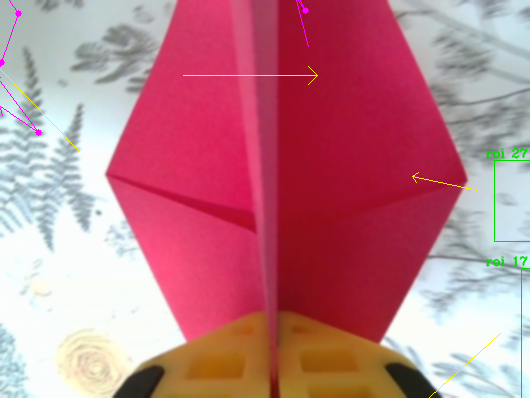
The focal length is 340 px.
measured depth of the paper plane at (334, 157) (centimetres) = 8.7
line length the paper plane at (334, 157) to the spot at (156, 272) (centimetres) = 6.0
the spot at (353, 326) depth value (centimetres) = 9.6
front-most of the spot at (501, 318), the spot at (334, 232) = spot at (334, 232)
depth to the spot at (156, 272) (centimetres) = 9.7
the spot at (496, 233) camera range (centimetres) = 11.4
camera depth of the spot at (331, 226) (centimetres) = 8.8
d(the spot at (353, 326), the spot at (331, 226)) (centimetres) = 3.2
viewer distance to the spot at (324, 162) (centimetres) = 8.7
